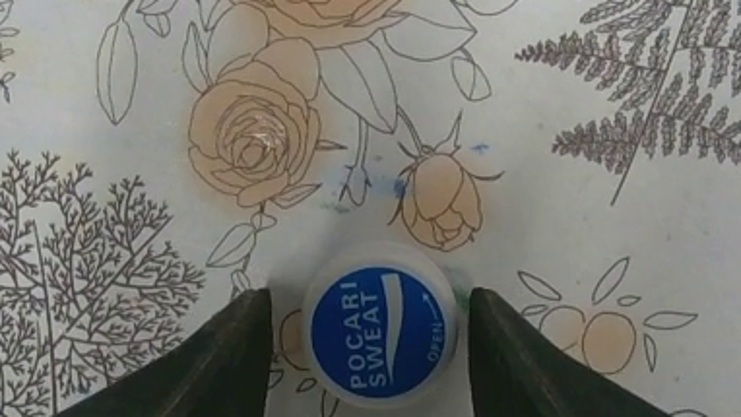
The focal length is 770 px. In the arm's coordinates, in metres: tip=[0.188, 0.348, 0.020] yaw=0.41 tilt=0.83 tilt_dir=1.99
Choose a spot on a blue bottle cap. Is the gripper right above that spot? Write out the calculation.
Blue bottle cap: pixel (381, 303)
Going straight down, the gripper lands at: (368, 308)
Offset right in the image ≈ 0.003 m
Offset up in the image ≈ 0.003 m
Image right, in the arm's axes = (cos(yaw), sin(yaw)) = (cos(0.41), sin(0.41)) = (0.917, 0.399)
Image up, in the arm's axes = (-sin(yaw), cos(yaw)) = (-0.399, 0.917)
Move = offset right * image right + offset up * image up = 0.003 * (0.917, 0.399) + 0.003 * (-0.399, 0.917) = (0.002, 0.004) m
Goal = tip + move = (0.188, 0.348) + (0.002, 0.004) = (0.190, 0.352) m
Length of the move = sqrt(0.002^2 + 0.004^2) = 0.004 m
Lined up (within 0.02 m)? 0.004 < 0.02, so yes
